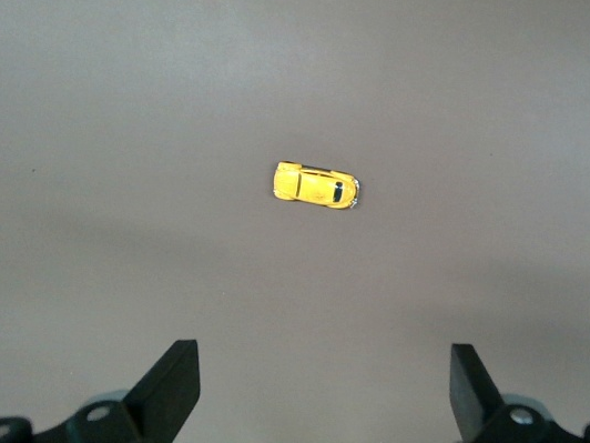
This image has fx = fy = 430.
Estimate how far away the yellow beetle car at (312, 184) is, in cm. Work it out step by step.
Physical size ≈ 10.8 cm
Edges: (274, 178), (358, 193)
Size in the image = √((358 - 274)² + (193 - 178)²) = 85 px
Depth = focal length · physical size / size in the image = 430 · 10.8 / 85 = 54.6 cm
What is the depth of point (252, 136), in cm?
56.5
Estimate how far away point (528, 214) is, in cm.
55.4
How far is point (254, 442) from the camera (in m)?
0.621
